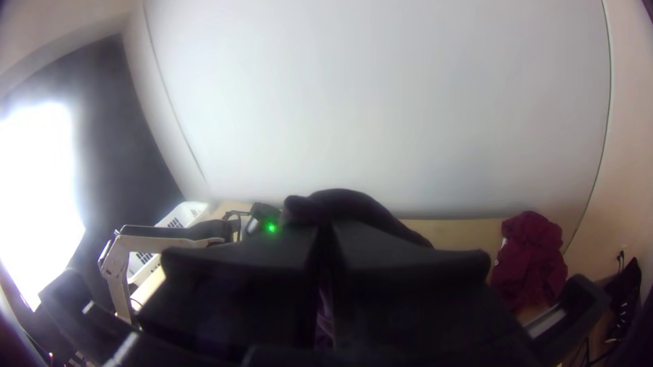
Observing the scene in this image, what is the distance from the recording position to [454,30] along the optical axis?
1.410 ft

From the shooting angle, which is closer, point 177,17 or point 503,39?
point 503,39

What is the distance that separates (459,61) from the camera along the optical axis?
462 mm

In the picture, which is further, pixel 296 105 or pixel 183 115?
pixel 183 115

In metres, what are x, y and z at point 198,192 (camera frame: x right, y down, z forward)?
(-0.878, 0.253, 1.420)

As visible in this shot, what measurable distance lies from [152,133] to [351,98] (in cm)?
165.8

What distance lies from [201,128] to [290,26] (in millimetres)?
719

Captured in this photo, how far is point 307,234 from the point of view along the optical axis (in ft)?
0.228

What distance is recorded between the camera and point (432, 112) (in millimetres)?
554

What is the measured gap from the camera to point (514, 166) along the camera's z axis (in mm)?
506

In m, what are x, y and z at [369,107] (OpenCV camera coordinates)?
(0.116, -0.133, 0.629)

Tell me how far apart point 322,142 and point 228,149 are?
20.03 inches

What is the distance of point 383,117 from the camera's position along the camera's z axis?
2.047 ft

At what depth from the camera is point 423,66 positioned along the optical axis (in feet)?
1.672

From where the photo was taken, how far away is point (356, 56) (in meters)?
0.571

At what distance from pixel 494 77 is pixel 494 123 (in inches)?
4.79

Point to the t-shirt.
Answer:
(357, 205)

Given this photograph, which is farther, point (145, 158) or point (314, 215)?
point (145, 158)
